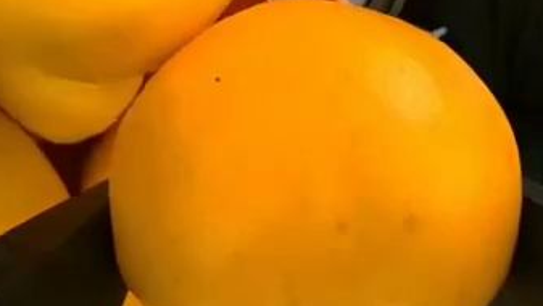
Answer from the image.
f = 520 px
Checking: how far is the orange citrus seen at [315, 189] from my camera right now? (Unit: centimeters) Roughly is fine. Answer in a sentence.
From the lens, the orange citrus seen at [315, 189] is about 7 cm away.
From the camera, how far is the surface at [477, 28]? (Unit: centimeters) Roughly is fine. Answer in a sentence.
Relative to the camera, the surface at [477, 28] sits at a depth of 30 cm.
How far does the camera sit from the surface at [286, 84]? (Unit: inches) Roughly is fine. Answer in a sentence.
Relative to the camera, the surface at [286, 84] sits at a depth of 3 in.
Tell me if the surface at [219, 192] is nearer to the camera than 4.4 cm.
Nope.
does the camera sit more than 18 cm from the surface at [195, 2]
Nope.
